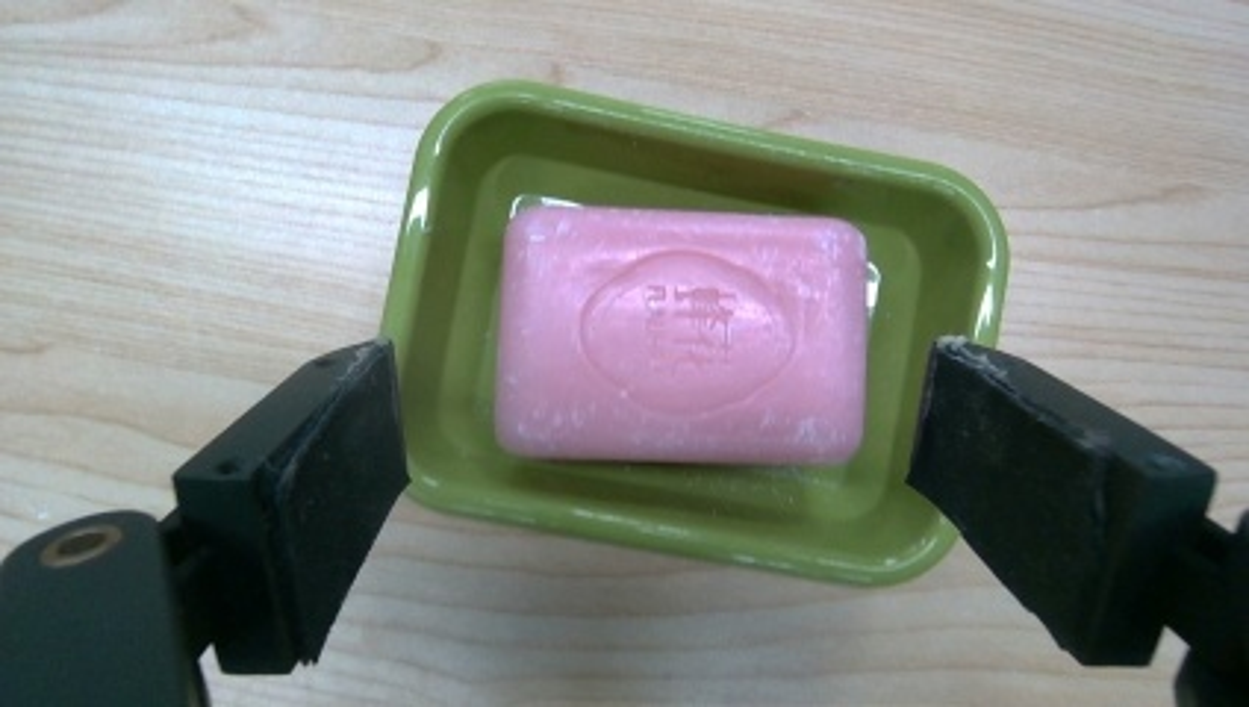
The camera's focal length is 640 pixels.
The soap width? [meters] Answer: About 0.049 m
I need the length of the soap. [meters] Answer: About 0.073 m
